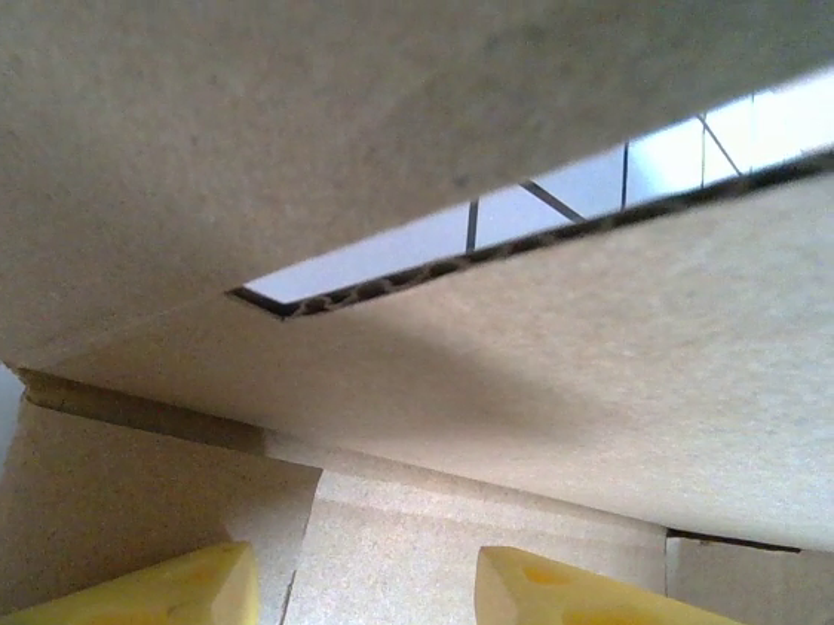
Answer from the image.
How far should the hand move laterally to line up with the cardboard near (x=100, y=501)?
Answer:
left 3.9 cm
